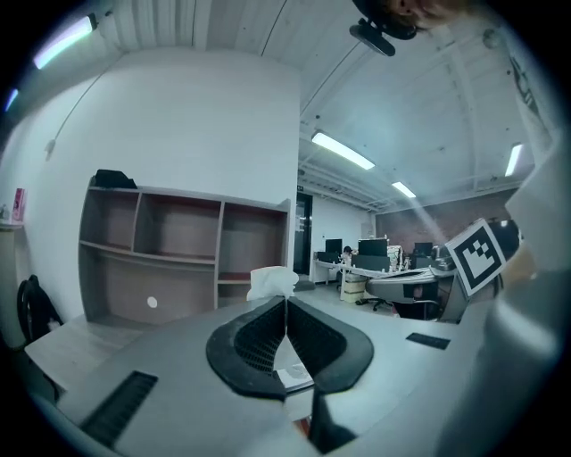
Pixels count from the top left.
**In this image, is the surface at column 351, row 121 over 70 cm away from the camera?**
yes

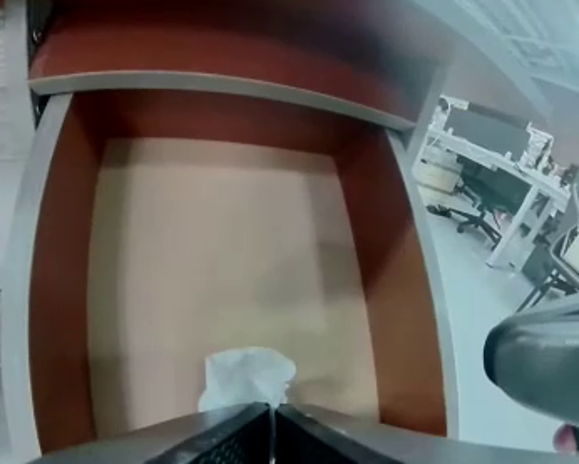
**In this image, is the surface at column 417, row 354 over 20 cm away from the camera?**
no

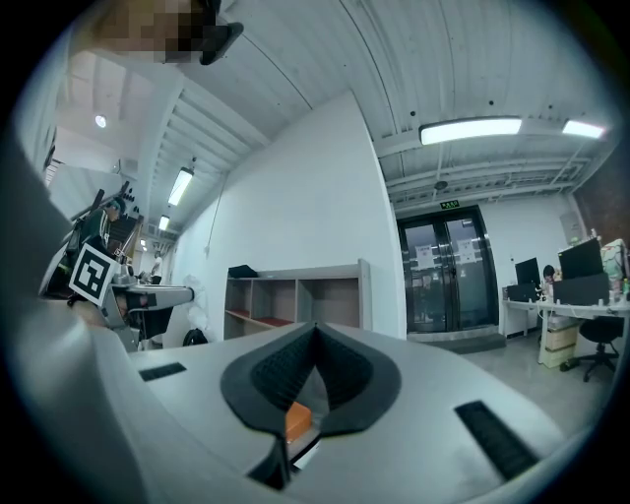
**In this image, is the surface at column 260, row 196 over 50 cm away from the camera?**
yes

